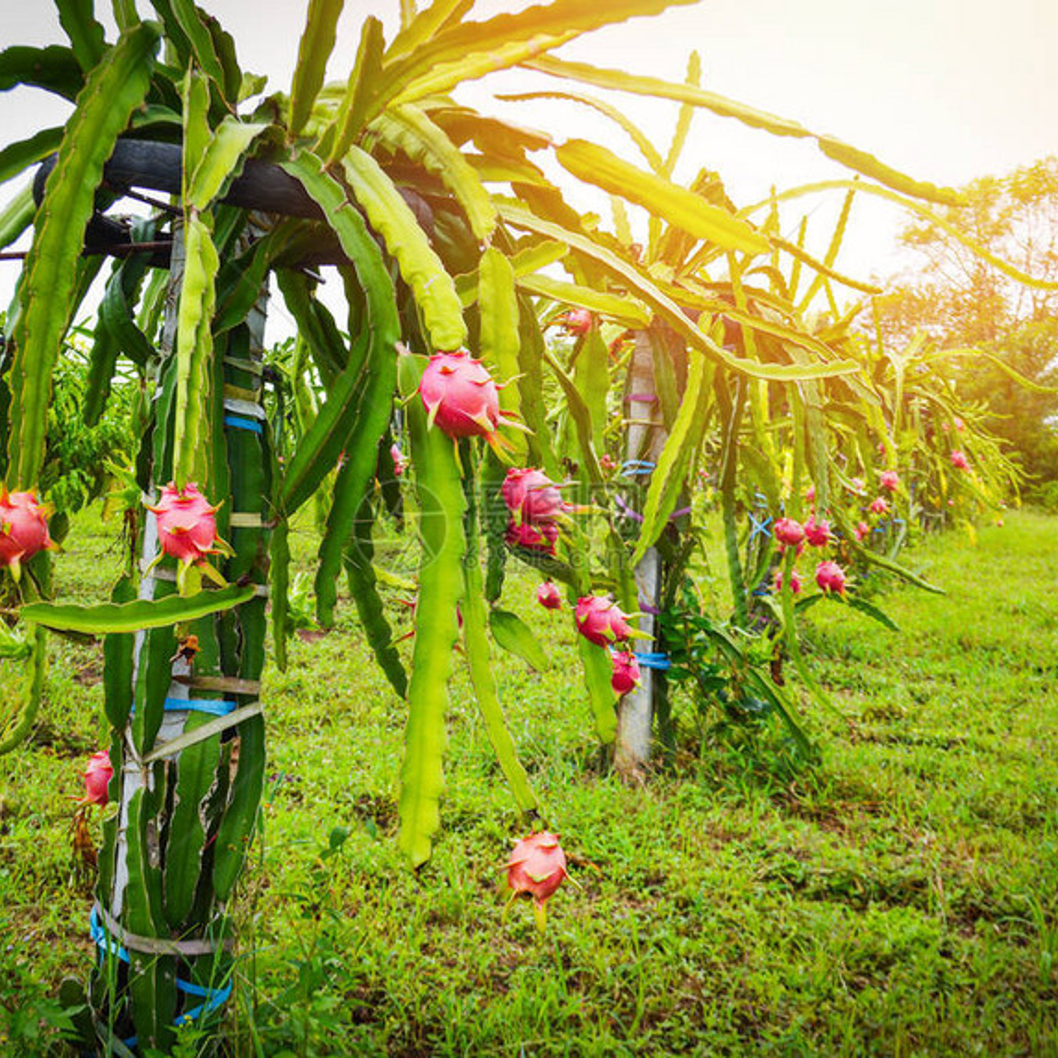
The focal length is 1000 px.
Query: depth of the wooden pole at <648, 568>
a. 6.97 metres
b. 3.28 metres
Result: b
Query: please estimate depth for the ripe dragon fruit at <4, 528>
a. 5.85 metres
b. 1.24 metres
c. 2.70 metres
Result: b
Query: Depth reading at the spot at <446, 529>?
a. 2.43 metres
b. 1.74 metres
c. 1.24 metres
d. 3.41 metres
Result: c
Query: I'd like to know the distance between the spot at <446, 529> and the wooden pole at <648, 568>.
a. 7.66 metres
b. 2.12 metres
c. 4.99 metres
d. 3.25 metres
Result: b
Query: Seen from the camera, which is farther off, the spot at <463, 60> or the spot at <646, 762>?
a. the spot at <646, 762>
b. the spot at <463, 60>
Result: a
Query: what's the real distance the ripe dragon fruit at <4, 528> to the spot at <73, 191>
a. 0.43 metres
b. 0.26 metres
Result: a
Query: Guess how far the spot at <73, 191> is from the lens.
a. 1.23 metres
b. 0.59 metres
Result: a
